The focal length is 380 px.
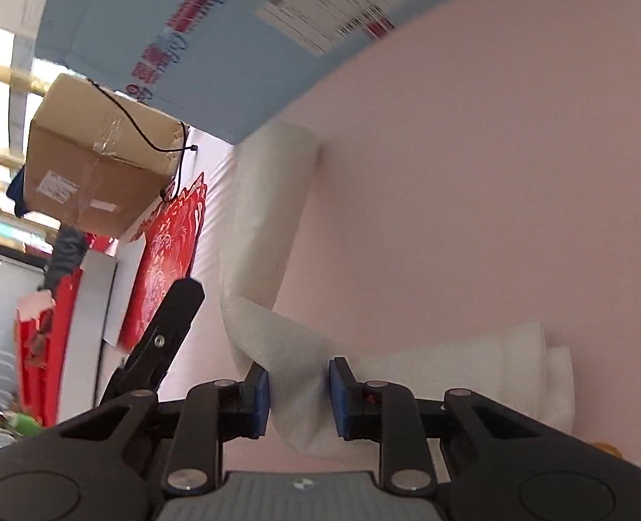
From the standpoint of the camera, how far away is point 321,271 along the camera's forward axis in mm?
261

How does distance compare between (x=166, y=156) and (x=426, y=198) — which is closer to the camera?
(x=426, y=198)

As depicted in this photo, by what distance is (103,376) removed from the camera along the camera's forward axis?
66.6 centimetres

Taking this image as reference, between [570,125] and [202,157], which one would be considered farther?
[202,157]

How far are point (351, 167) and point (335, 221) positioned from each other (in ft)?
0.138

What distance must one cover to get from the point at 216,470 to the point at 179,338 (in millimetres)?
133

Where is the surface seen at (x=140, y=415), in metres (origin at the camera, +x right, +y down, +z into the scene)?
(-0.040, 0.035, 0.074)

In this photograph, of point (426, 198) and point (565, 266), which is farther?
point (426, 198)

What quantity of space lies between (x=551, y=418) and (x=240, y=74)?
372 mm

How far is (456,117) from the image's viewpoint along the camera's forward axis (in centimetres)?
21.0

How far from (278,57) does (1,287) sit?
6.847m

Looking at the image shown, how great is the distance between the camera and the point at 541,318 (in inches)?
5.66

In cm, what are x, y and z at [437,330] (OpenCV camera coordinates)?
(5.9, 3.4, 18.2)

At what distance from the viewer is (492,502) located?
0.047m

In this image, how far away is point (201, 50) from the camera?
0.311 m

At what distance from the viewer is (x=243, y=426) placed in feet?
0.293

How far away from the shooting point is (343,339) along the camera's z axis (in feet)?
0.745

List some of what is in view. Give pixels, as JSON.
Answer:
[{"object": "bag", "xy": [268, 231]}]
